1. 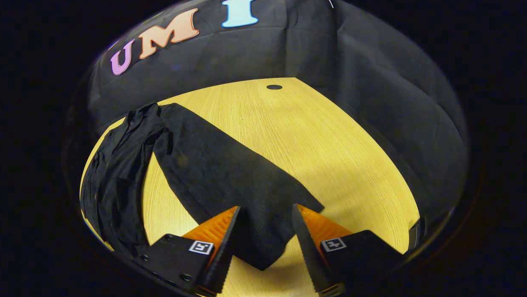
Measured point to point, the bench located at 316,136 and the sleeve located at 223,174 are 17.0cm apart.
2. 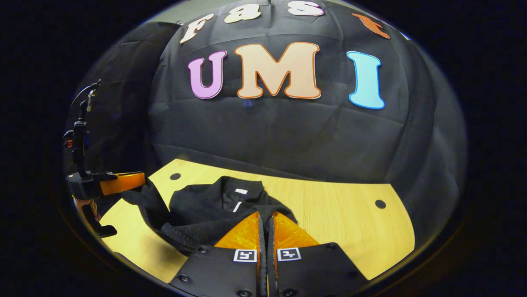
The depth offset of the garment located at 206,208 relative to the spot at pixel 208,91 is -27.3cm.
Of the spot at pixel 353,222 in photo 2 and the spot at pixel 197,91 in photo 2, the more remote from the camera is the spot at pixel 197,91 in photo 2.
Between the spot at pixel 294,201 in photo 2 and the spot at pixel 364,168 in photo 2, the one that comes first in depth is the spot at pixel 294,201 in photo 2.
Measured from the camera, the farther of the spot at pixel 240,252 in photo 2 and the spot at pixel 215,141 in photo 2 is the spot at pixel 215,141 in photo 2.
